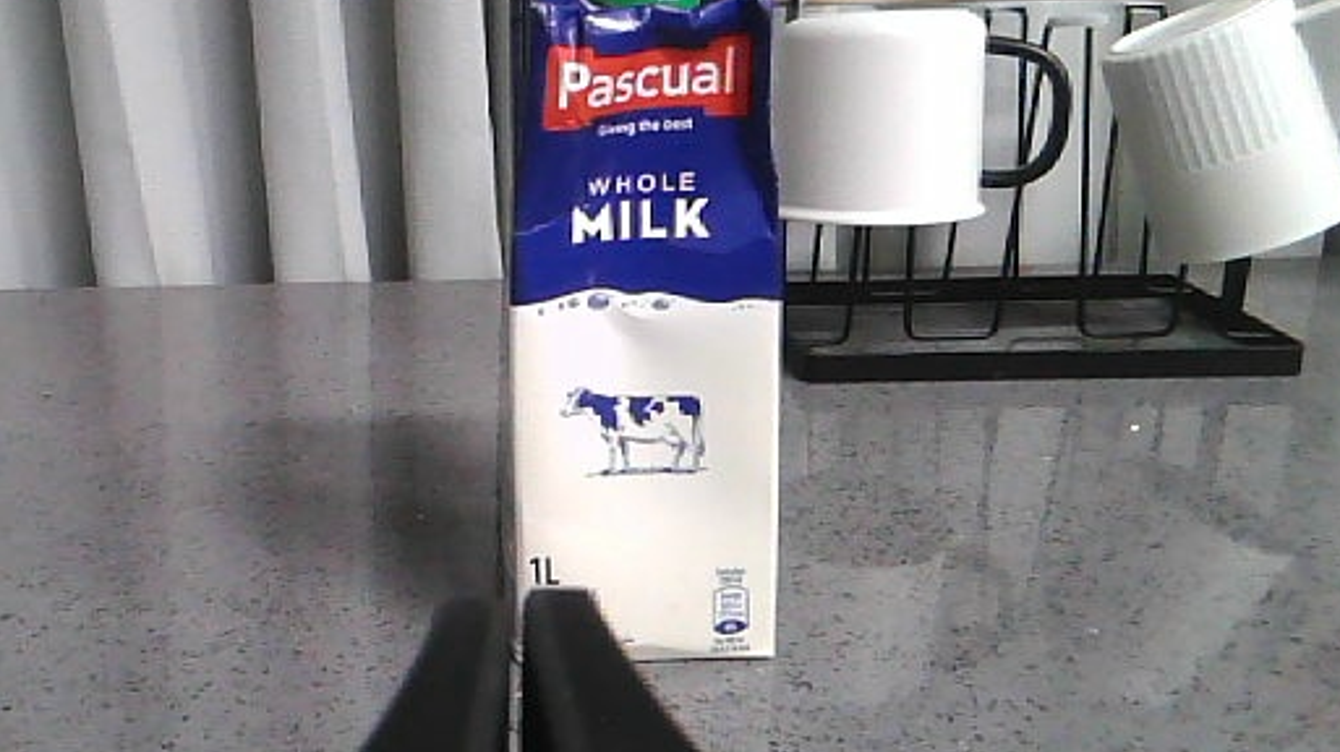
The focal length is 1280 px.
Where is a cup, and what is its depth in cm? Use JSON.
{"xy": [878, 108], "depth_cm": 53.5}
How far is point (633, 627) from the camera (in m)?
0.359
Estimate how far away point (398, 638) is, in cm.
38.0
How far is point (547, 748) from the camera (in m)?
0.092
